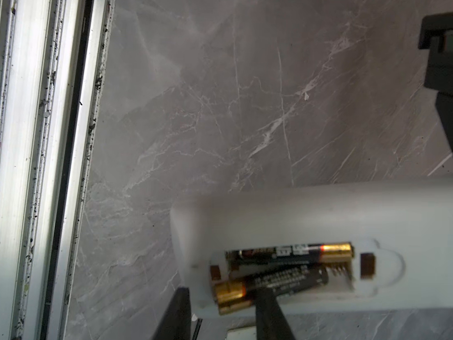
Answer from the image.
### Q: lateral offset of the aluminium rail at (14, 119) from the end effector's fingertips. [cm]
left by 16.1 cm

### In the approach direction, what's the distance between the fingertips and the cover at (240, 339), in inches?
4.9 in

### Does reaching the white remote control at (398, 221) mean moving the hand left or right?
right

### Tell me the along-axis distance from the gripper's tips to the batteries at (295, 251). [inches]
0.4 in

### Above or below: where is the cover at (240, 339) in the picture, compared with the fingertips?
below

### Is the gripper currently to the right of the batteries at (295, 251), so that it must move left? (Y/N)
N

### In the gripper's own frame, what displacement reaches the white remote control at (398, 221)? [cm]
right by 5.9 cm, then up by 2.4 cm, then forward by 1.0 cm

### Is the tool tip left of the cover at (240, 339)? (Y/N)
Y

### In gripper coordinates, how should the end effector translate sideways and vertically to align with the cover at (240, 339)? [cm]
right by 1.6 cm, then down by 23.8 cm

